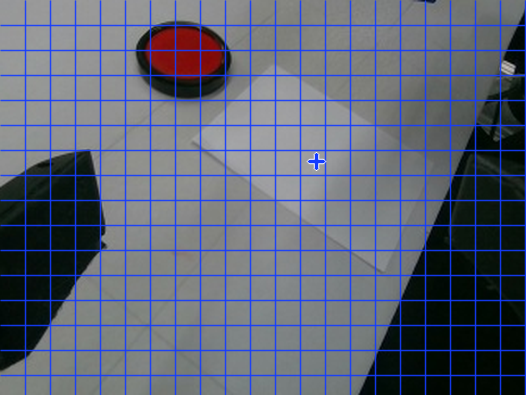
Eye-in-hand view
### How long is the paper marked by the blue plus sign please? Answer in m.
0.149

